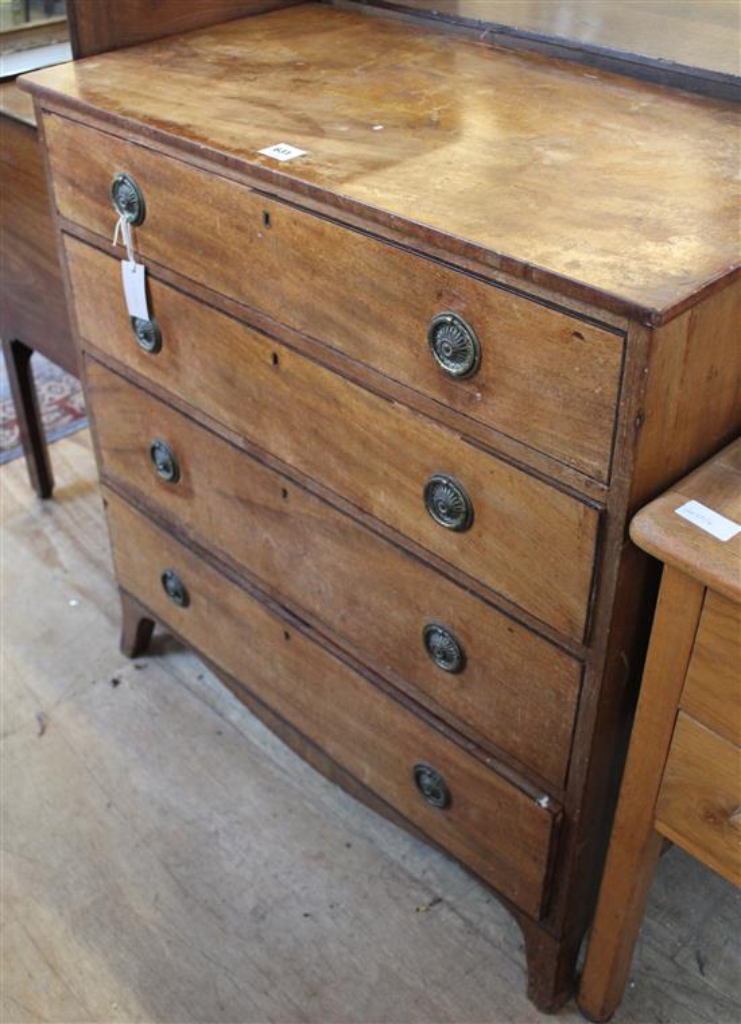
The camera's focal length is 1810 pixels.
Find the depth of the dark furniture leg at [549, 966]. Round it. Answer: 8 ft
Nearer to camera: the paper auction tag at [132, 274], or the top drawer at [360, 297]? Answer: the top drawer
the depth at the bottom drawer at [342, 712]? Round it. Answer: 8 ft
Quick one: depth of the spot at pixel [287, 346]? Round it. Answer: 7 ft
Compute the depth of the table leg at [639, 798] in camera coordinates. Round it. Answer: 7 ft
